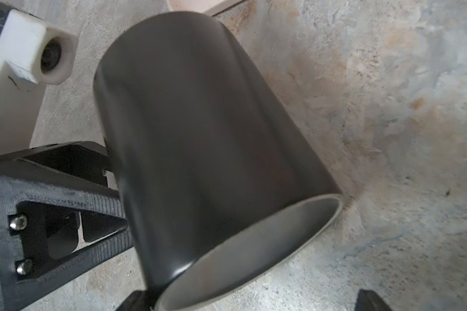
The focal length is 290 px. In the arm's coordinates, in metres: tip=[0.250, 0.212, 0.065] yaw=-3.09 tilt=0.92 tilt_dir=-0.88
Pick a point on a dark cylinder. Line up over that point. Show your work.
Dark cylinder: at (174, 122)
Spot straight below the gripper: (329, 273)
Error right in the picture ≈ -0.022 m
Error up in the picture ≈ 0.056 m
Picture right, in the arm's axes = (cos(yaw), sin(yaw)) = (cos(-3.09), sin(-3.09)) = (-0.999, -0.052)
Picture up, in the arm's axes = (-sin(yaw), cos(yaw)) = (0.052, -0.999)
Move = error right · picture right + error up · picture up = -0.022 · (-0.999, -0.052) + 0.056 · (0.052, -0.999) = (0.025, -0.055) m
New position = tip + move = (0.250, 0.212) + (0.025, -0.055) = (0.275, 0.157) m
Distance to move = √(0.025² + (-0.055)²) = 0.060 m
Lined up before the move (within 0.02 m)? 0.060 ≥ 0.02, so no
